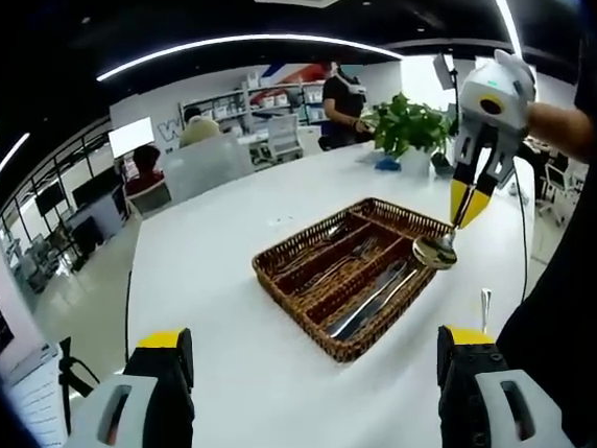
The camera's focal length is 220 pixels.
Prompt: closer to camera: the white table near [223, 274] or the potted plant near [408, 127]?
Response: The white table.

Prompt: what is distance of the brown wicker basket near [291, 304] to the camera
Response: Around 303 millimetres.

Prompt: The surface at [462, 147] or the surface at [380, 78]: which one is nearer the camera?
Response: The surface at [462, 147].

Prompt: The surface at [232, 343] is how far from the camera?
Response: Around 305 millimetres.

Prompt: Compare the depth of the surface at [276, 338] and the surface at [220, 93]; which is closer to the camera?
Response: The surface at [276, 338].

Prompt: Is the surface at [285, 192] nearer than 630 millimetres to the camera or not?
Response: No.

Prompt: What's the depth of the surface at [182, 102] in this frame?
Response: Around 3871 millimetres.

